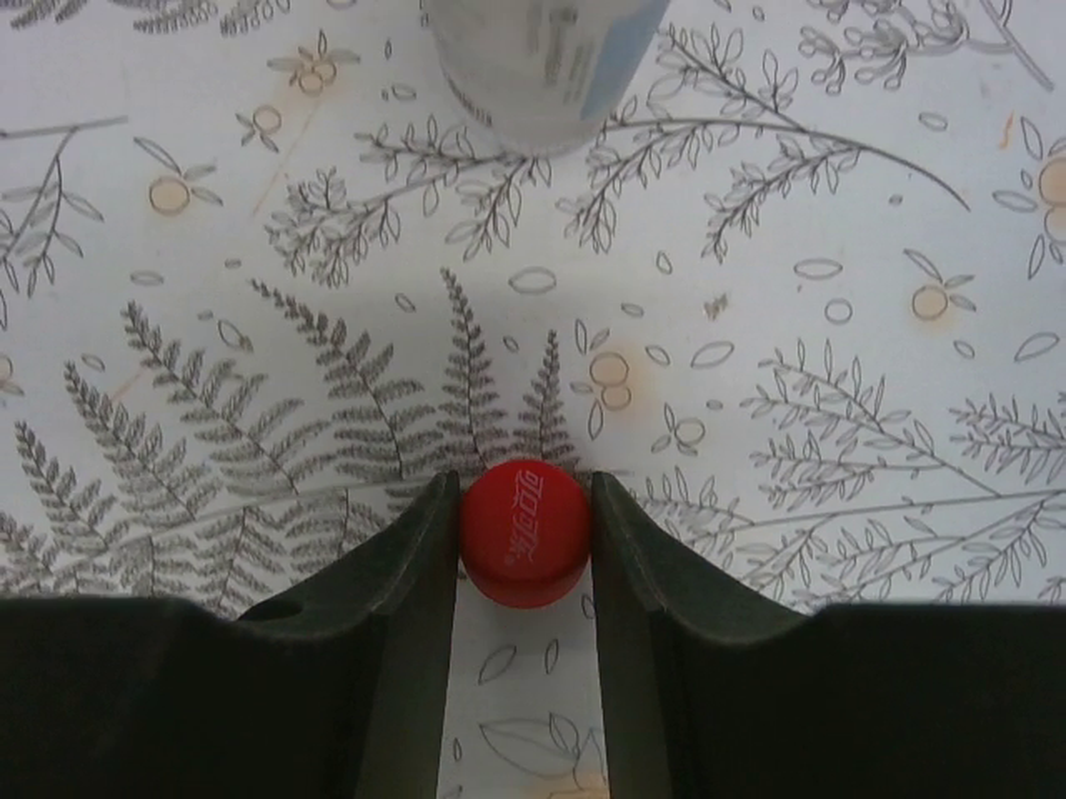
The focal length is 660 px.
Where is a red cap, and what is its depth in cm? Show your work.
Location: (523, 515)
Opposite edges: (525, 460), (525, 608)
Size in pixels = 608 - 460 = 148 px
Real size: about 3.2 cm
Depth = focal length * real size / size in pixels = 660 * 3.2 / 148 = 14.3 cm
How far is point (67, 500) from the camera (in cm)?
14.9
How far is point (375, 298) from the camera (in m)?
0.148
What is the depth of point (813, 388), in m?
0.155
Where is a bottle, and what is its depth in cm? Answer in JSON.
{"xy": [538, 70], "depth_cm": 9.9}
